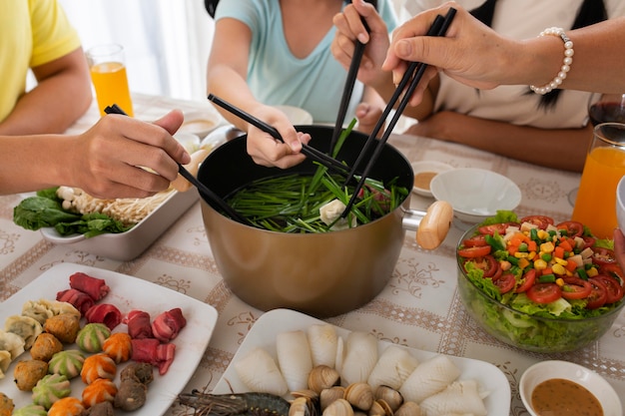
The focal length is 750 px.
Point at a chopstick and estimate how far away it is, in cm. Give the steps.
Location: (407, 94)
Edges: (341, 215), (451, 8)
Size in the image = √((451 − 341)² + (215 − 8)²) = 234 px
True size ≈ 26.1 cm
Depth = focal length × true size ÷ size in the image = 750 × 26.1 ÷ 234 = 83.7 cm
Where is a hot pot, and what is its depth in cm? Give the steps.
Location: (312, 255)
Edges: (206, 229), (439, 241)
Size in the image = √((439 − 206)² + (241 − 229)²) = 233 px
True size ≈ 25.1 cm
Depth = focal length × true size ÷ size in the image = 750 × 25.1 ÷ 233 = 80.8 cm
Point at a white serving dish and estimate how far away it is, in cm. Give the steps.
Location: (134, 235)
Edges: (50, 241), (198, 200)
Size in the image = √((198 − 50)² + (241 − 200)²) = 154 px
True size ≈ 18.8 cm
Depth = focal length × true size ÷ size in the image = 750 × 18.8 ÷ 154 = 91.6 cm
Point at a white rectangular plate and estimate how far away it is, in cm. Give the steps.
Location: (305, 321)
Edges: (245, 339), (508, 384)
Size in the image = √((508 − 245)² + (384 − 339)²) = 267 px
True size ≈ 27.2 cm
Depth = focal length × true size ÷ size in the image = 750 × 27.2 ÷ 267 = 76.4 cm
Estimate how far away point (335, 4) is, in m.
1.360
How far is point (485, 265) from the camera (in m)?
0.819
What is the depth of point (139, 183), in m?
0.799
